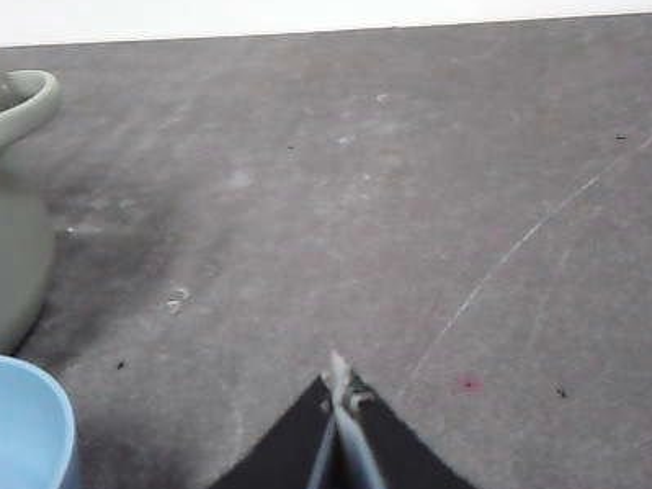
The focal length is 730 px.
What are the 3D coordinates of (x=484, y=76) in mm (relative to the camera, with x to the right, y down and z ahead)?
(132, -140, 612)

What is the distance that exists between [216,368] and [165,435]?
42 mm

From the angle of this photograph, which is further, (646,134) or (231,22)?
(231,22)

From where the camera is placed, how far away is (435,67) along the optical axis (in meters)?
0.641

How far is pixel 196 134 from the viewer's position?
1.883 ft

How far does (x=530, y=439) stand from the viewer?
27.9 cm

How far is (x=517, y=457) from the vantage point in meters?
0.273

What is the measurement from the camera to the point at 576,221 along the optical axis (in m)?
0.404

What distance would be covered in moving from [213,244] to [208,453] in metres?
0.161

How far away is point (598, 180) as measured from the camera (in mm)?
440

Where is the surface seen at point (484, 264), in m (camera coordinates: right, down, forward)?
(0.082, 0.010, 0.381)

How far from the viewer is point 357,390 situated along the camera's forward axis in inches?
4.74

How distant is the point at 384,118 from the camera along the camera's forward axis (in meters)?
0.557

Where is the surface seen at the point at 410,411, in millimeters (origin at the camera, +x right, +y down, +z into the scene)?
(35, 68, 300)

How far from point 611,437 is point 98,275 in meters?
0.279

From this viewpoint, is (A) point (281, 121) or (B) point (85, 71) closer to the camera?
(A) point (281, 121)

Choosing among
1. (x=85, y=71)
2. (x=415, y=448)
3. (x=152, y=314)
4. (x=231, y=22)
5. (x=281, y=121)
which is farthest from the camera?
(x=231, y=22)

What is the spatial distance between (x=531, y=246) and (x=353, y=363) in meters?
0.126

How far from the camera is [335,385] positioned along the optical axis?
0.123 metres

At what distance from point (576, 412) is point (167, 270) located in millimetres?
229

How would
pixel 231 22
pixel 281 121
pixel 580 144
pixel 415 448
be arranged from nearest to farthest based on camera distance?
pixel 415 448 < pixel 580 144 < pixel 281 121 < pixel 231 22

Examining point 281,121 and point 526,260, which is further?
point 281,121

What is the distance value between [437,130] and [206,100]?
215 mm
